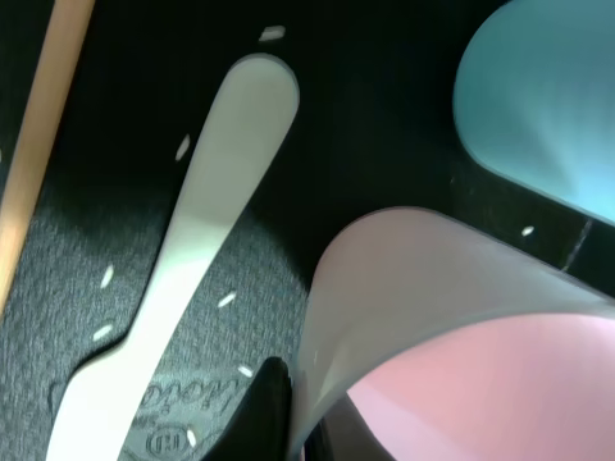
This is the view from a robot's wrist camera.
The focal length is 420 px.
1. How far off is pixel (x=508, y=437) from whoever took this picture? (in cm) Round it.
11 centimeters
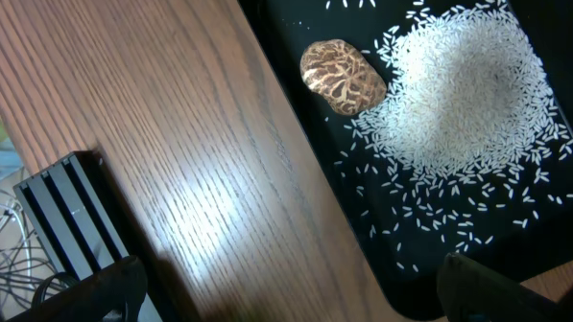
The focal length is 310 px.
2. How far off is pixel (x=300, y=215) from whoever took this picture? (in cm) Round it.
25 centimeters
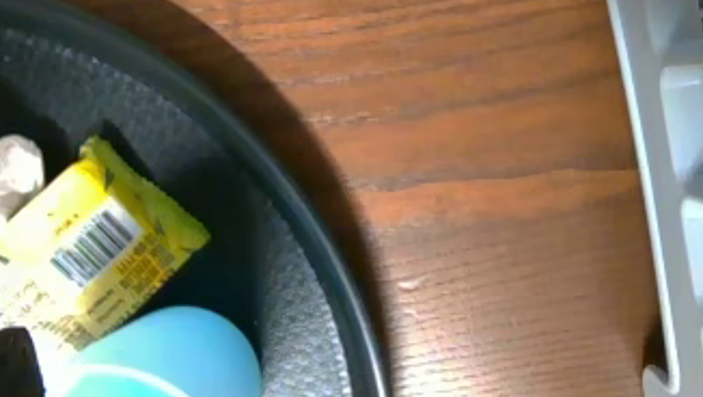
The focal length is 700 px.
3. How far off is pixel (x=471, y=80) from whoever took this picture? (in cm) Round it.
26 centimeters
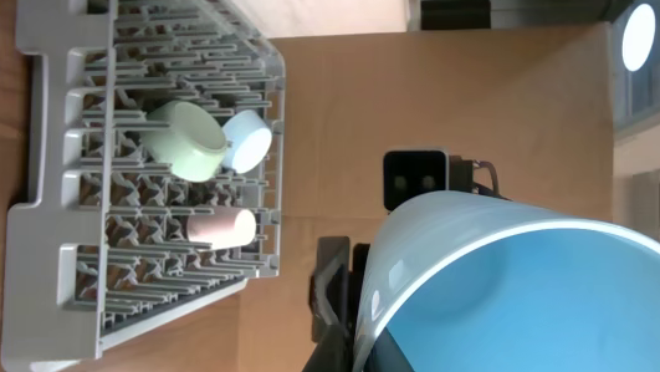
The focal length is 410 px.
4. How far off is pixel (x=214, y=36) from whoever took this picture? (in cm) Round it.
66 centimeters
